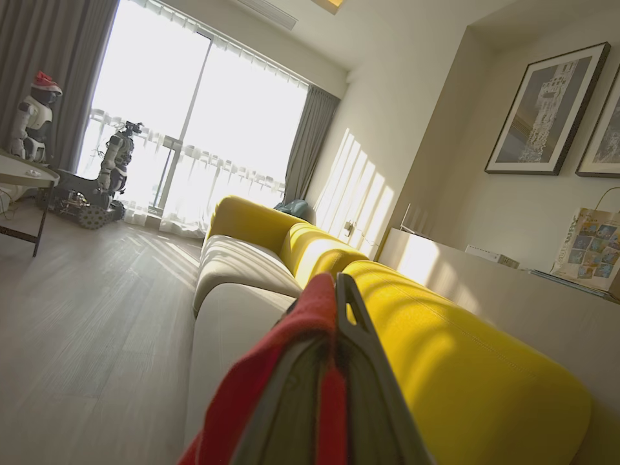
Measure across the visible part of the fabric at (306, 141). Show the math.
Real size ≈ 140.1 cm
Opposite edges: (285, 202), (325, 91)
Apparent size = √((325 - 285)² + (202 - 91)²) = 118 px
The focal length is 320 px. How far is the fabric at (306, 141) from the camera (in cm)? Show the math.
Distance from the camera = focal length · real size / apparent size = 320 · 140.1 / 118 = 379.9 cm
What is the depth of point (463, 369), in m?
0.879
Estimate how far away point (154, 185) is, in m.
3.455
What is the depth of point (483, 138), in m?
2.026
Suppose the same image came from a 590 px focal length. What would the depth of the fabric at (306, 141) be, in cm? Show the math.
Distance from the camera = focal length · real size / apparent size = 590 · 140.1 / 118 = 700.5 cm
